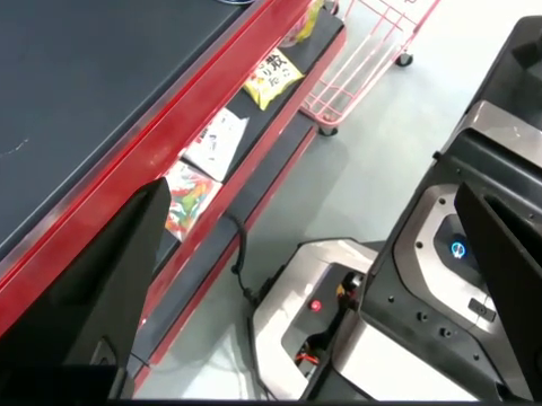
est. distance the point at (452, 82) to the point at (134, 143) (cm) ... 169.8
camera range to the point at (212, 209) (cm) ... 70.1
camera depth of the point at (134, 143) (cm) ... 24.4
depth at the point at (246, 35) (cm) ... 29.5
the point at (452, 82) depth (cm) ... 160.5
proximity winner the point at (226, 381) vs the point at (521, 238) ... point at (521, 238)
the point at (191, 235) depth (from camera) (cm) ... 67.6
